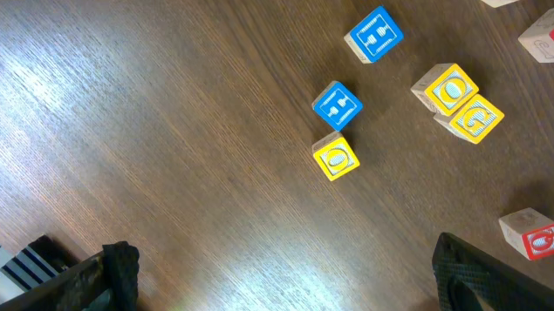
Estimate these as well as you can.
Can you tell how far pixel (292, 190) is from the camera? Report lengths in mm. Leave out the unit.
290
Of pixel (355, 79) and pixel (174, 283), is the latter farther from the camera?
Yes.
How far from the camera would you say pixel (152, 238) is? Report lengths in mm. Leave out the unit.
320
